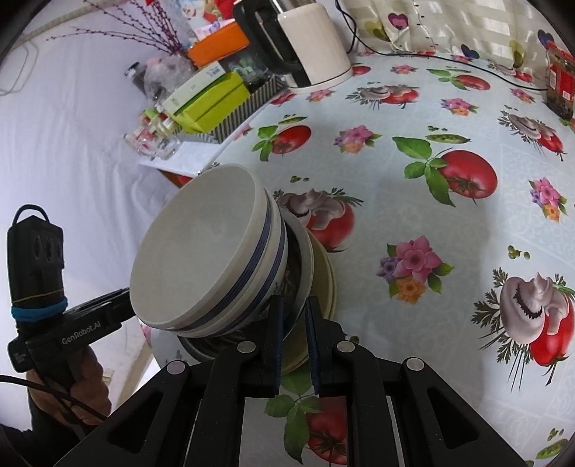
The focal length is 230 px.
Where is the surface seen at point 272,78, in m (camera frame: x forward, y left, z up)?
(0.441, 0.036, 0.364)

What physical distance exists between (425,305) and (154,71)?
3.013ft

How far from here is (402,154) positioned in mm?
214

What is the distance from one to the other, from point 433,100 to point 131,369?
186.4 cm

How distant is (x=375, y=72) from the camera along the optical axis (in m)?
0.340

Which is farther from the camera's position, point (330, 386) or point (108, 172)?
point (108, 172)

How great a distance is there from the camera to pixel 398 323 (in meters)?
0.142

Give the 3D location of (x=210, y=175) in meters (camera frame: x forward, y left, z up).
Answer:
(0.144, 0.052, 0.040)

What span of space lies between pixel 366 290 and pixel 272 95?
1.583 feet

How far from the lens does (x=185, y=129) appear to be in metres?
0.585

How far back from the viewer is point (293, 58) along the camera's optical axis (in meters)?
0.323

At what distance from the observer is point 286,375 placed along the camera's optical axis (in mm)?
159

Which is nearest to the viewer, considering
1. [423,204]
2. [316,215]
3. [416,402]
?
[416,402]

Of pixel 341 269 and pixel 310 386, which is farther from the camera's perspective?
pixel 341 269

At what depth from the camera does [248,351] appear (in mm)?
72

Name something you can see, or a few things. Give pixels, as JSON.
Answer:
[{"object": "red-lidded jar", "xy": [561, 82]}, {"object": "bowls", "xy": [209, 258]}]

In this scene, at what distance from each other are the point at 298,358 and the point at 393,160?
0.691ft

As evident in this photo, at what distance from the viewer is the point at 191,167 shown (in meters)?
0.450
